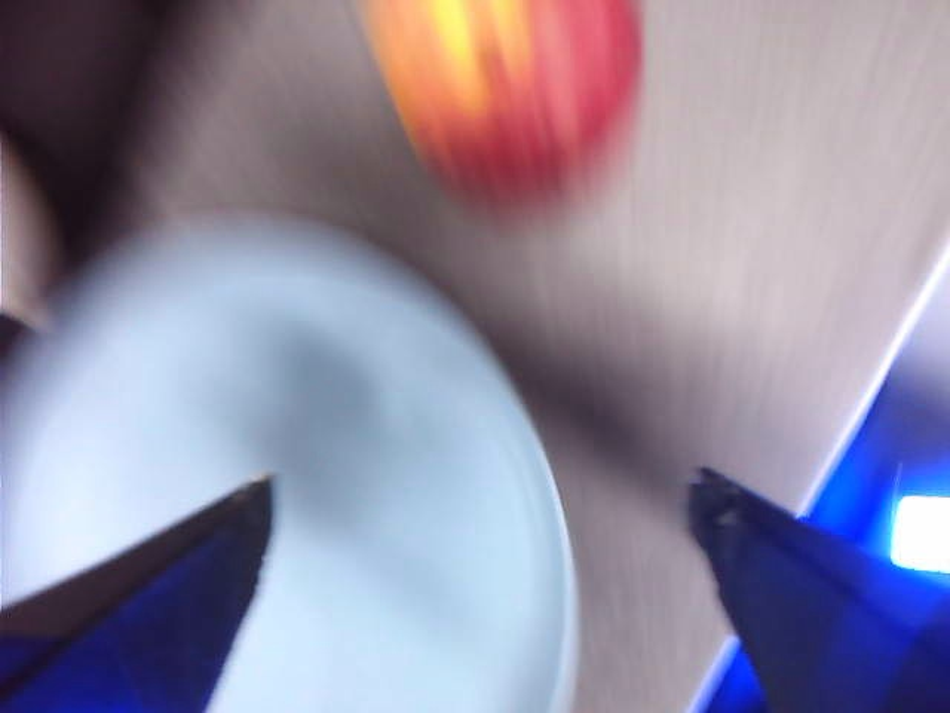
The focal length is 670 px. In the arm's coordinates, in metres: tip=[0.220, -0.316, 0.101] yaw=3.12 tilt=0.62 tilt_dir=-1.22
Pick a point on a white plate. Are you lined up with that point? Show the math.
White plate: pixel (232, 349)
Where the gripper would land if it went straight down: (550, 497)
Offset right in the image ≈ -0.115 m
Offset up in the image ≈ 0.055 m
Image right, in the arm's axes = (cos(yaw), sin(yaw)) = (cos(3.12), sin(3.12)) = (-1.000, 0.022)
Image up, in the arm's axes = (-sin(yaw), cos(yaw)) = (-0.022, -1.000)
Move = offset right × image right + offset up × image up = -0.115 × (-1.000, 0.022) + 0.055 × (-0.022, -1.000) = (0.114, -0.058) m
Target = tip + move = (0.220, -0.316) + (0.114, -0.058) = (0.334, -0.374) m
Length of the move = √(0.114² + (-0.058)²) = 0.128 m
Lined up (within 0.02 m)? 0.128 ≥ 0.02, so no
